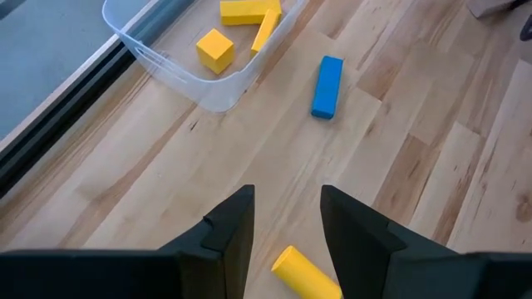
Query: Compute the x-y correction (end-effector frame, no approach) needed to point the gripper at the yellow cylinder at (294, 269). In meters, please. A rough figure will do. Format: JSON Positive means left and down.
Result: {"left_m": -0.01, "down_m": 0.12}
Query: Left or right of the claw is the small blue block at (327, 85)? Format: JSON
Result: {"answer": "right"}
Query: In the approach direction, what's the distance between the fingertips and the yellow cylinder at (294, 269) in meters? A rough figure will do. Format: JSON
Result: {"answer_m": 0.09}
